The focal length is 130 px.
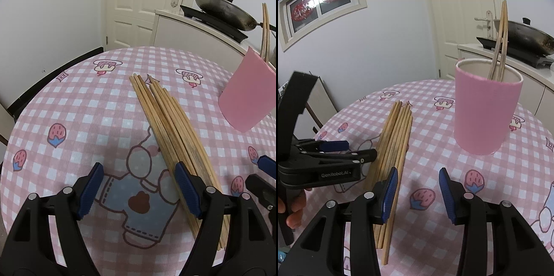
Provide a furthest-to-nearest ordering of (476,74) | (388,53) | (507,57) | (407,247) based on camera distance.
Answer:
(388,53)
(507,57)
(476,74)
(407,247)

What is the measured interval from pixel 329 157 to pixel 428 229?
0.415ft

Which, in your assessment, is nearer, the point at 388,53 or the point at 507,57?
the point at 507,57

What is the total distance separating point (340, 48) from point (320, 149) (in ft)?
4.597

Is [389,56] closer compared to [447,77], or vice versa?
[389,56]

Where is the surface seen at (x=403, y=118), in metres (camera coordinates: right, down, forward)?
(-0.022, -0.035, 0.239)

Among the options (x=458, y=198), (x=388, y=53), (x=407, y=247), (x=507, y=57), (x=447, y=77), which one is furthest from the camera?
(x=447, y=77)

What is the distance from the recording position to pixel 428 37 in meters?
1.224

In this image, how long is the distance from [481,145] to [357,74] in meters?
1.505

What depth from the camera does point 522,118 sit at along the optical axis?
195 mm

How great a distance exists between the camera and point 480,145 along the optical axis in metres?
0.154

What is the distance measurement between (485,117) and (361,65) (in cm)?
148.9

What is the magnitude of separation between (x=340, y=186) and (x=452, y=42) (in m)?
1.427

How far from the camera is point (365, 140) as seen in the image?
8.78 inches

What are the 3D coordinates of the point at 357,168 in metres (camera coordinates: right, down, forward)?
(-0.057, 0.030, 0.116)

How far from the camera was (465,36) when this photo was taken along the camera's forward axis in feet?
2.759

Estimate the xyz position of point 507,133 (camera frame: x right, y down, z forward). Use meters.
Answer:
(0.152, -0.008, 0.181)

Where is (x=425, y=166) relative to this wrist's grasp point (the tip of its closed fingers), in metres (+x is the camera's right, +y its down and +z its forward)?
(0.010, 0.000, 0.041)

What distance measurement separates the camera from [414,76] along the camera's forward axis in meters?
1.546

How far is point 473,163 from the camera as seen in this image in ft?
0.526

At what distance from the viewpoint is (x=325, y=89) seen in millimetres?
1168

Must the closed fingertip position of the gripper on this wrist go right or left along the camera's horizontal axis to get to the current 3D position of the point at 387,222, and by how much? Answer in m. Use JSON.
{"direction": "left", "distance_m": 0.035}

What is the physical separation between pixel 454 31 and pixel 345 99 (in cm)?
140.8

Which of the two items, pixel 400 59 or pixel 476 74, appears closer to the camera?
pixel 476 74

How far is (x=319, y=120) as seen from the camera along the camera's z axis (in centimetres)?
87.1

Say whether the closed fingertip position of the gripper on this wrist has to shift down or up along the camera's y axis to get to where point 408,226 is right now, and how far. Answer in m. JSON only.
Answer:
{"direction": "down", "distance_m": 0.060}

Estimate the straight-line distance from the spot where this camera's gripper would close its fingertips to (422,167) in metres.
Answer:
0.041
